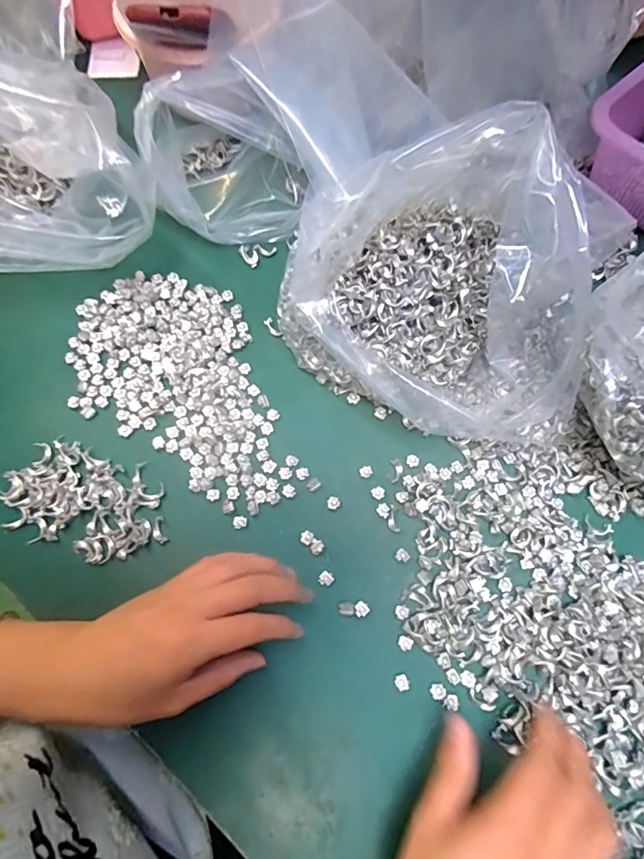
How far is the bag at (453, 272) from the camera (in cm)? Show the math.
Edge pixels: (511, 101), (511, 441)
True size: about 23.0 cm
Size in pixels = 441 - 101 = 340 px
Focal length: about 500 px
Distance from the camera = focal length * true size / size in pixels = 500 * 23.0 / 340 = 33.8 cm
